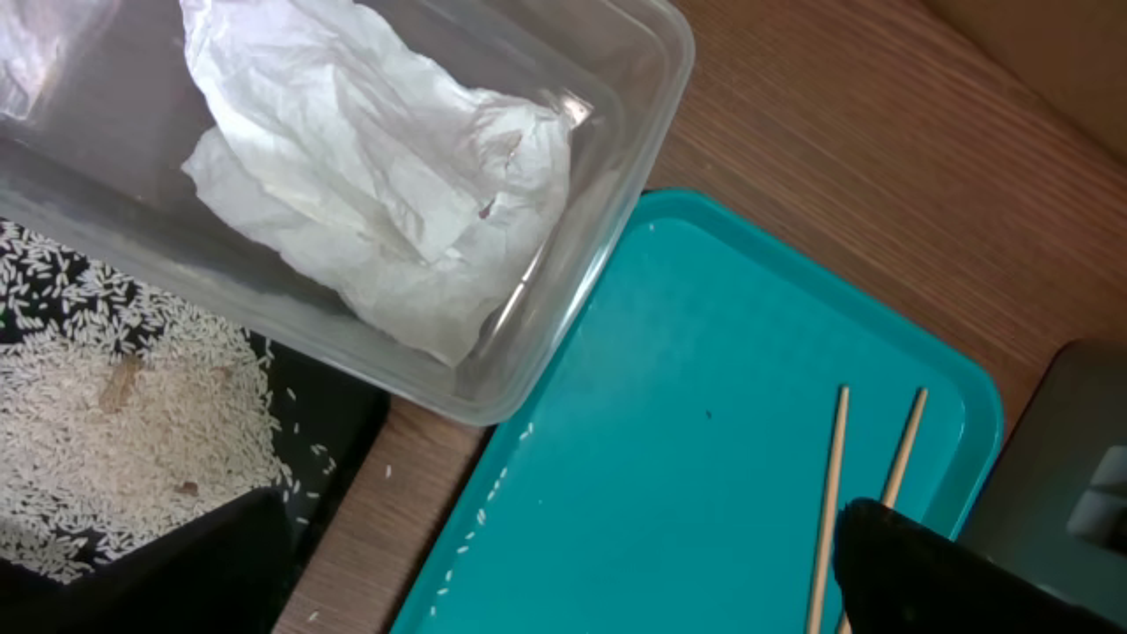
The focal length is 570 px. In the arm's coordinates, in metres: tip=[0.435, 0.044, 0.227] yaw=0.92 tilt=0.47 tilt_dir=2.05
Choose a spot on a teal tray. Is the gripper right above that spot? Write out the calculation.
Teal tray: at (643, 490)
Spot straight below the gripper: (489, 392)
Error right in the image ≈ 0.100 m
Error up in the image ≈ -0.076 m
Image right, in the arm's axes = (cos(yaw), sin(yaw)) = (cos(0.92), sin(0.92)) = (0.606, 0.796)
Image up, in the arm's axes = (-sin(yaw), cos(yaw)) = (-0.796, 0.606)
Move = error right × image right + error up × image up = 0.100 × (0.606, 0.796) + (-0.076) × (-0.796, 0.606) = (0.121, 0.034) m
Goal = tip + move = (0.435, 0.044) + (0.121, 0.034) = (0.556, 0.078) m
Distance to move = √(0.121² + 0.034²) = 0.126 m
Lined up (within 0.02 m)? 0.126 ≥ 0.02, so no
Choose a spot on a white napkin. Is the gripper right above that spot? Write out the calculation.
White napkin: at (381, 169)
Spot straight below the gripper: (489, 392)
Error right in the image ≈ -0.046 m
Error up in the image ≈ 0.093 m
Image right, in the arm's axes = (cos(yaw), sin(yaw)) = (cos(0.92), sin(0.92)) = (0.606, 0.796)
Image up, in the arm's axes = (-sin(yaw), cos(yaw)) = (-0.796, 0.606)
Move = error right × image right + error up × image up = -0.046 × (0.606, 0.796) + 0.093 × (-0.796, 0.606) = (-0.102, 0.020) m
Goal = tip + move = (0.435, 0.044) + (-0.102, 0.020) = (0.333, 0.064) m
Distance to move = √((-0.102)² + 0.020²) = 0.104 m
Lined up (within 0.02 m)? 0.104 ≥ 0.02, so no
